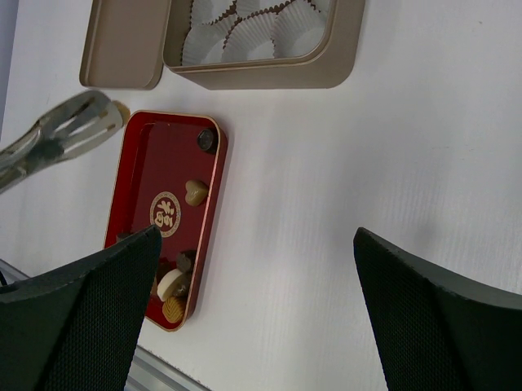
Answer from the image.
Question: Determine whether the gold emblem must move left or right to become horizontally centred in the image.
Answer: right

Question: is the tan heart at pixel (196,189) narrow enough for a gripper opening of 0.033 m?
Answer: yes

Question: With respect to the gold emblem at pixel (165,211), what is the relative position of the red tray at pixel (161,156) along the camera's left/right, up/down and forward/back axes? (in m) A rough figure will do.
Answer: 0.01 m left, 0.07 m up, 0.01 m forward

